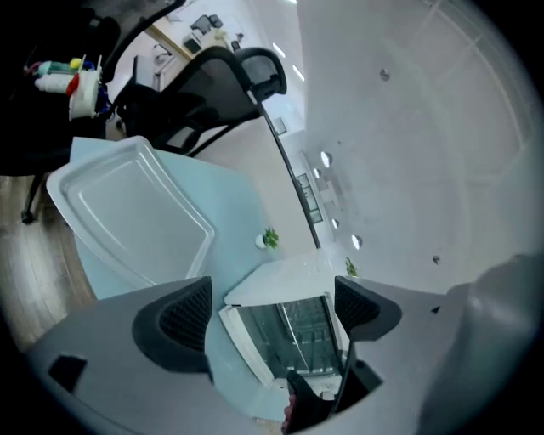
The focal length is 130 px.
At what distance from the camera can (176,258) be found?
8.43 inches

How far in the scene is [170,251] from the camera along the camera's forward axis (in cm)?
20.9

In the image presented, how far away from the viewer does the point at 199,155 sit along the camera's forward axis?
2.912 feet

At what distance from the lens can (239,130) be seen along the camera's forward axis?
78.8 centimetres

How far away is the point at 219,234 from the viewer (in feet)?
1.20

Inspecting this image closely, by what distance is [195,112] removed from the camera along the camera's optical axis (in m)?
0.48

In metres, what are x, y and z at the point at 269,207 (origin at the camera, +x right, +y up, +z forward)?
(-0.023, 0.057, 0.830)

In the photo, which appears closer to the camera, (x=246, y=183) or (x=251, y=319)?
(x=251, y=319)

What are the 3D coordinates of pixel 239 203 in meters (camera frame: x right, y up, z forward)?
(-0.150, 0.057, 0.551)

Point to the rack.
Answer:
[303,327]

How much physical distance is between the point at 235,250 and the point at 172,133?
2.171ft

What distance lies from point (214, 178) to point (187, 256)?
0.30 meters

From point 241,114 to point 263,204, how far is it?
1.877 feet

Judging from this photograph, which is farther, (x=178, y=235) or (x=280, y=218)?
(x=280, y=218)

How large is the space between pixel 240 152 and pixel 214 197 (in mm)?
556

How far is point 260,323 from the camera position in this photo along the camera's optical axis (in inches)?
13.51

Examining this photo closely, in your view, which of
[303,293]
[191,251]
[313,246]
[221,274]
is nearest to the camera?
[303,293]

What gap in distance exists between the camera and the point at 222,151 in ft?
2.76
